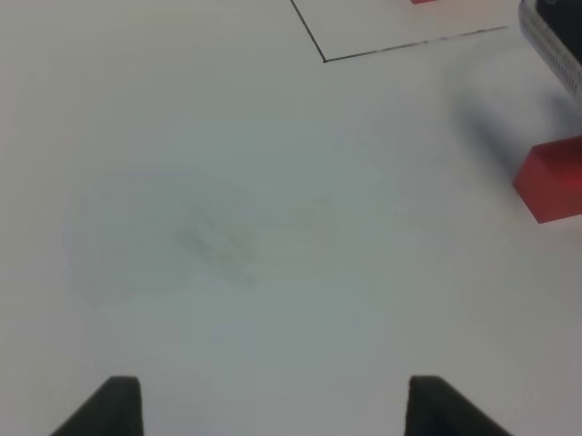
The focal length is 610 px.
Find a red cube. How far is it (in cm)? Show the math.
Position in the image: (548, 179)
Edge pixels: (547, 143), (547, 221)
Size in the image = 221 - 143 = 78 px
Physical size ≈ 5.4 cm
Distance = focal length × physical size / size in the image = 610 × 5.4 / 78 = 42.2 cm
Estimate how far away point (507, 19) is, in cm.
57.7
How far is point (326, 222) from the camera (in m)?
0.435
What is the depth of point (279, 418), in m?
0.352
